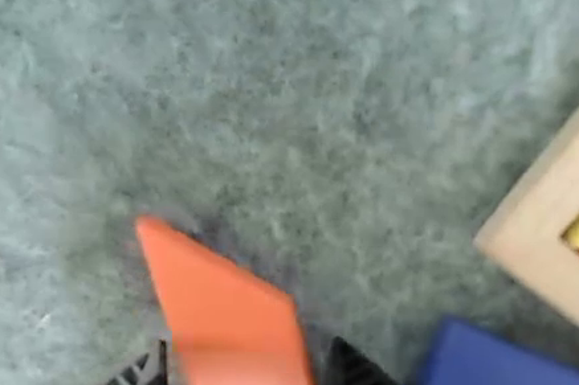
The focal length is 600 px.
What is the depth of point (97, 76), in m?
0.113
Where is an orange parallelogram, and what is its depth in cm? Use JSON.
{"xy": [233, 327], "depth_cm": 11.3}
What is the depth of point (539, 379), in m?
0.111
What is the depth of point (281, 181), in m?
0.115
